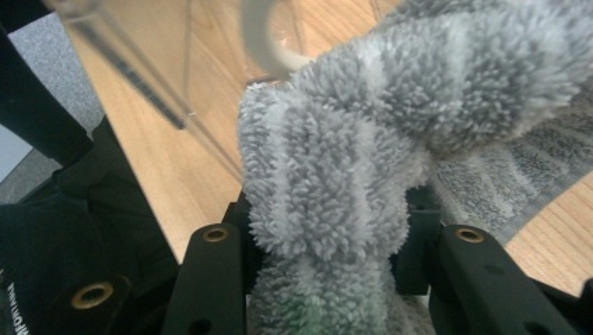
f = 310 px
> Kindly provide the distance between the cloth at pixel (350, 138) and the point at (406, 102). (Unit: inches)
Straight line: 0.6 in.
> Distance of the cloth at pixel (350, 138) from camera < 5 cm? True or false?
false
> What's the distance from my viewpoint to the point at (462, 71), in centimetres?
That's 6.9 cm.
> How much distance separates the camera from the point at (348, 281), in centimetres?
Its depth is about 7.1 cm.
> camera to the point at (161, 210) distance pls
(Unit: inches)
It's 7.1 in away.
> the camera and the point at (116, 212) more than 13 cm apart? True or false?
true
